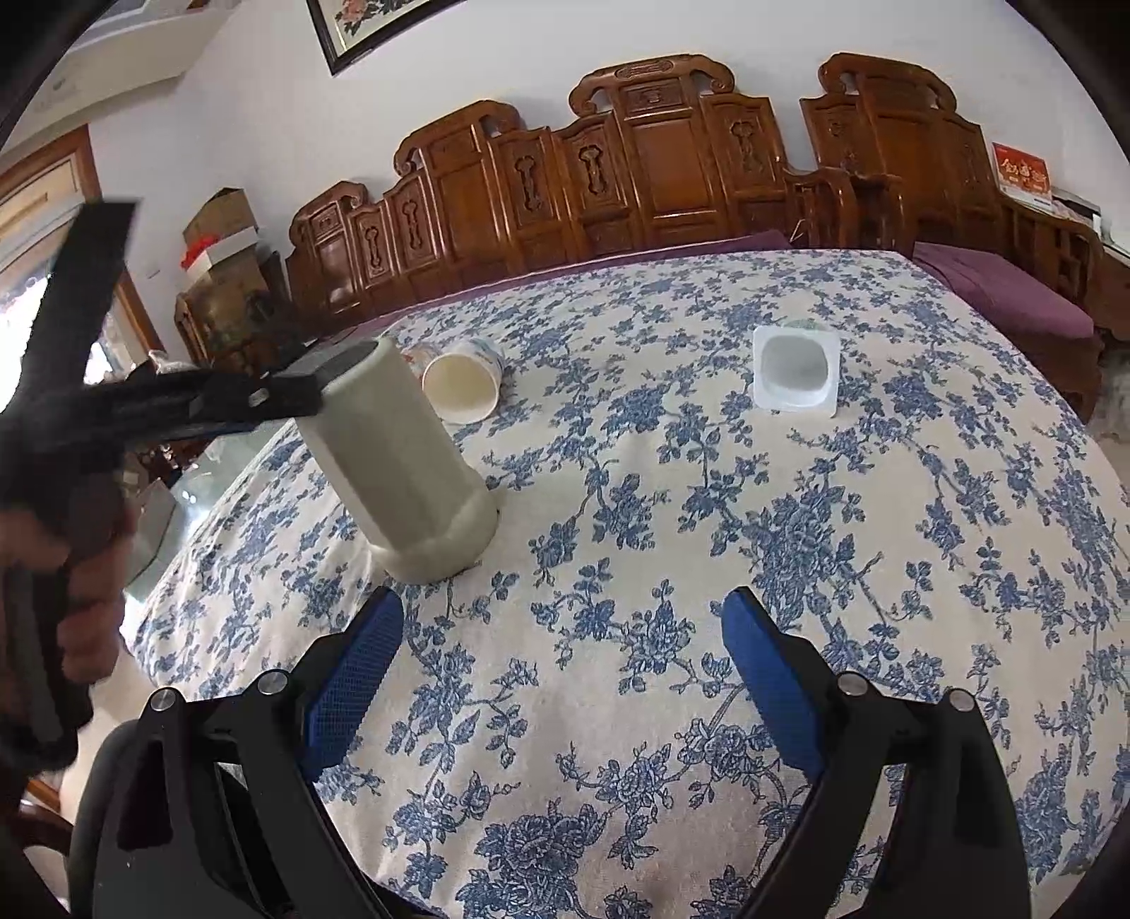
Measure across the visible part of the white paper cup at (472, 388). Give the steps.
True span: about 7.1 cm
Edges: (449, 349), (489, 415)
Span in pixels = sqrt((489 - 449)^2 + (415 - 349)^2) = 77 px
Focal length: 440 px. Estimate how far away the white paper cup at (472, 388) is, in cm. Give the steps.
Distance from the camera = focal length * true span / span in pixels = 440 * 7.1 / 77 = 40.6 cm
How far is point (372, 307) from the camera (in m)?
1.61
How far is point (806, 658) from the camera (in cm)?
7.9
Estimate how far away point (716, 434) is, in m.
0.29
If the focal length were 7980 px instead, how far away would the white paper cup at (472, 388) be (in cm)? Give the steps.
Distance from the camera = focal length * true span / span in pixels = 7980 * 7.1 / 77 = 735.8 cm
